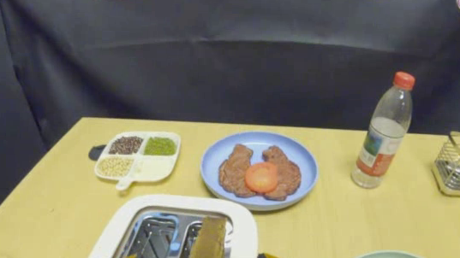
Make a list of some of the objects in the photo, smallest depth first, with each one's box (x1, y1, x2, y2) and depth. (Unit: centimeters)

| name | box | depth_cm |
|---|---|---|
| plastic bottle | [351, 72, 415, 188] | 36.1 |
| red tomato slice | [244, 161, 278, 194] | 45.7 |
| brown meat patty | [263, 145, 302, 201] | 47.2 |
| brown meat patty | [218, 144, 257, 197] | 48.8 |
| white divided tray | [94, 132, 181, 191] | 50.7 |
| blue plate | [200, 132, 318, 211] | 53.8 |

